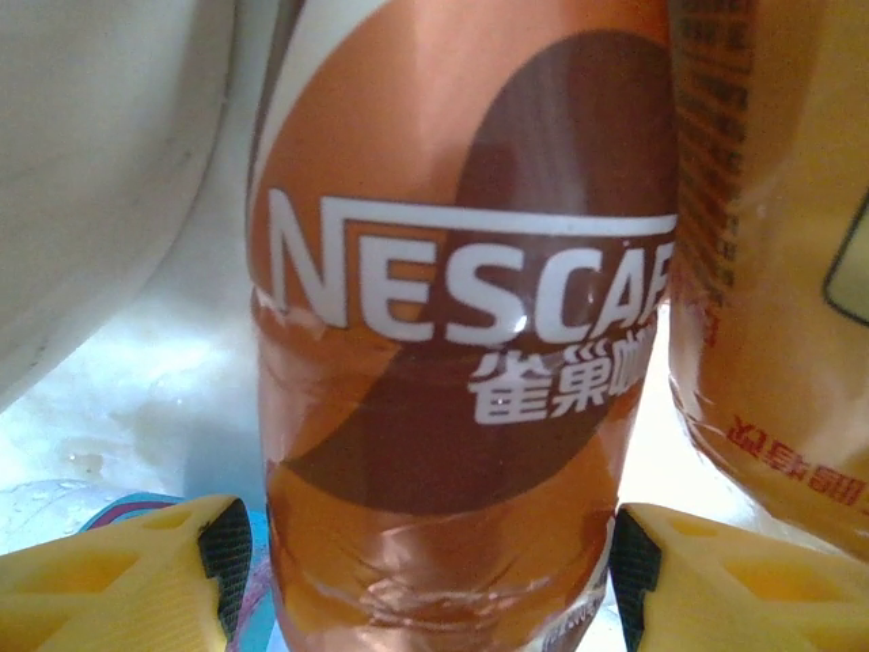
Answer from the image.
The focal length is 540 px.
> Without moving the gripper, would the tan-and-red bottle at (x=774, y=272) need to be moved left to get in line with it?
Yes
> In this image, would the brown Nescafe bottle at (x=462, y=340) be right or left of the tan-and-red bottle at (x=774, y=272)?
left
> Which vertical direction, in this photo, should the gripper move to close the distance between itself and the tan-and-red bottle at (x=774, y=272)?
up
